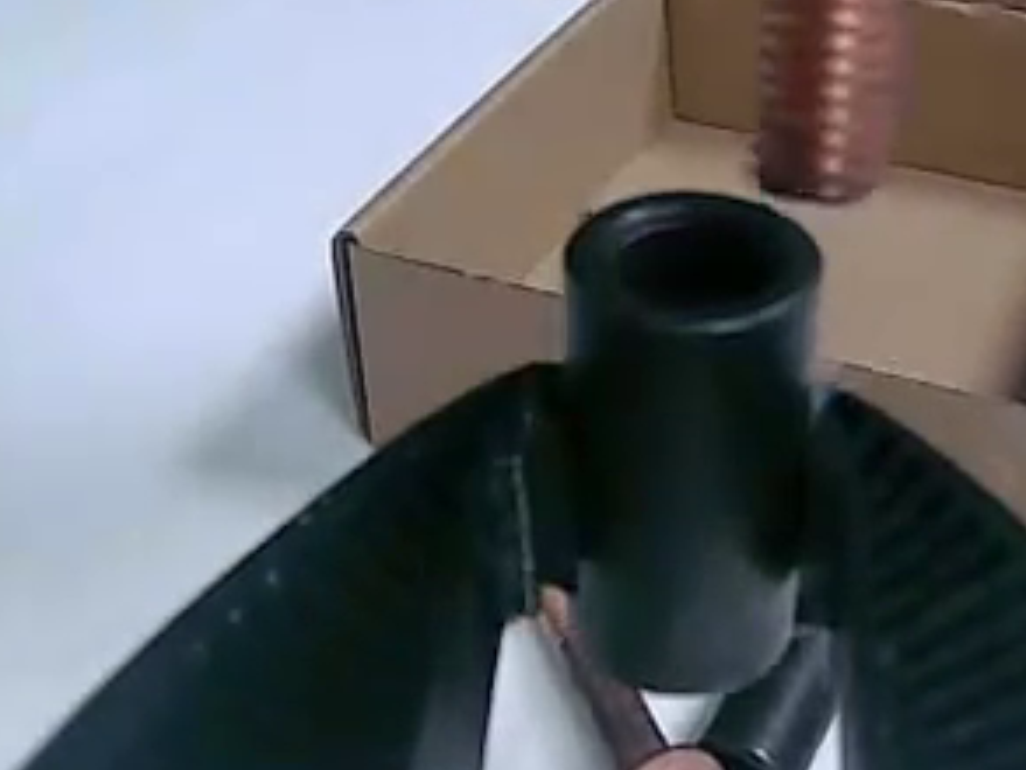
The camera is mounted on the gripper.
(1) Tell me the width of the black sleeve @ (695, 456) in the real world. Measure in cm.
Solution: 2.0 cm.
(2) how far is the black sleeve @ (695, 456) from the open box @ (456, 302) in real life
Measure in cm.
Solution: 18.9 cm.
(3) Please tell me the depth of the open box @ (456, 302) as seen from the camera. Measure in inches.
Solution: 11.9 in.
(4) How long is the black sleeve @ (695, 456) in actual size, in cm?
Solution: 4.2 cm.
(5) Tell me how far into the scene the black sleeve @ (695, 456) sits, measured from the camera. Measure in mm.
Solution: 121 mm.
